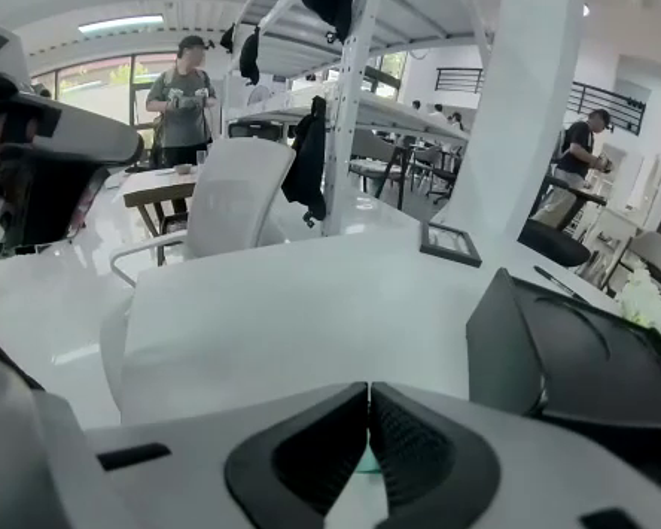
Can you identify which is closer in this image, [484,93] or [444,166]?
[484,93]

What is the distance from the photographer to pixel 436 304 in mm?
244

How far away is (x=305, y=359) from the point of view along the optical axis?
0.178 metres

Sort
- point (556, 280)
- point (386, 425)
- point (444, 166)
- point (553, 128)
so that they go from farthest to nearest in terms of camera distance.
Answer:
1. point (444, 166)
2. point (553, 128)
3. point (556, 280)
4. point (386, 425)

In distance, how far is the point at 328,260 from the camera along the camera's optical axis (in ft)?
1.028

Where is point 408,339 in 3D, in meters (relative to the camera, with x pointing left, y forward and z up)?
(-0.074, 0.199, -0.072)

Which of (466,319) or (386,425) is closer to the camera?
(386,425)

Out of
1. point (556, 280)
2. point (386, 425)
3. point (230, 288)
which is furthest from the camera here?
point (556, 280)

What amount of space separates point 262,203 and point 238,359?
1.113 feet

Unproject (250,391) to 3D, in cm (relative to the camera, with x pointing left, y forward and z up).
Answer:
(6.1, 15.1, -9.2)

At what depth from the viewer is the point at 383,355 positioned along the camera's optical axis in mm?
183

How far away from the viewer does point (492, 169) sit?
1.724 ft

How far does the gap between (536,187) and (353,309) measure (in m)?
0.770

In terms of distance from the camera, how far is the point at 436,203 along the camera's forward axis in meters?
3.089

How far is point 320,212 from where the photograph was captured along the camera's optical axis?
0.525 metres

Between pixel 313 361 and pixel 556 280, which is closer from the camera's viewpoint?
pixel 313 361

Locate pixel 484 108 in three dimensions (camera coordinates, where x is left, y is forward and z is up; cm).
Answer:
(-43.6, 49.2, 47.8)

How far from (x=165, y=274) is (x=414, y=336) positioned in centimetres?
29.9

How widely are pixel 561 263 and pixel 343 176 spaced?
0.961 meters

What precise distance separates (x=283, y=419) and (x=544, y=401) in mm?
121

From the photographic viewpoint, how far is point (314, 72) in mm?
1504

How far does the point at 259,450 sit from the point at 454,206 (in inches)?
31.00

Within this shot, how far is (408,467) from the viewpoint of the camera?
0.213 ft
